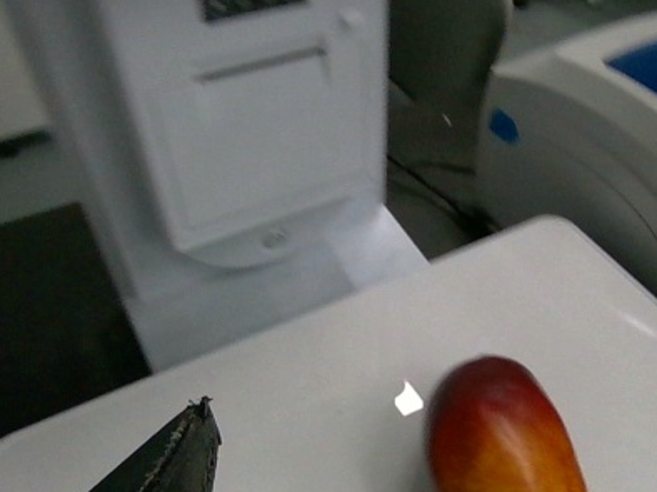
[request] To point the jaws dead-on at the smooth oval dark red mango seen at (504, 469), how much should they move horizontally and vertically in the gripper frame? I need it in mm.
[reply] right by 22, then down by 127
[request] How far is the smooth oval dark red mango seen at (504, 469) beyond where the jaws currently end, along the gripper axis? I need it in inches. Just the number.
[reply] 4.1
